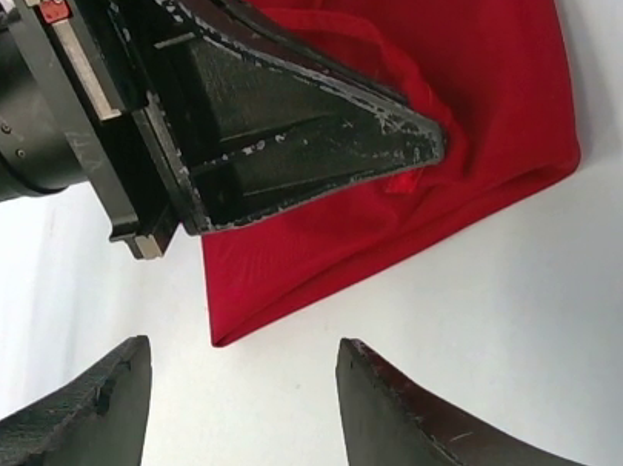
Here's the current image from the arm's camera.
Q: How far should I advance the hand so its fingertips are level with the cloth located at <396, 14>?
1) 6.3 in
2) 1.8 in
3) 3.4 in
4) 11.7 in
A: 1) 6.3 in
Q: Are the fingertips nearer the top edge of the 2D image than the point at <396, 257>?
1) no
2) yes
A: 1) no
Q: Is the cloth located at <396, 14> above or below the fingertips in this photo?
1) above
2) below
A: 1) above
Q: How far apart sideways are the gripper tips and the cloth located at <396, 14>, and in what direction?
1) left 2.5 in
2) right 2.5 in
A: 2) right 2.5 in
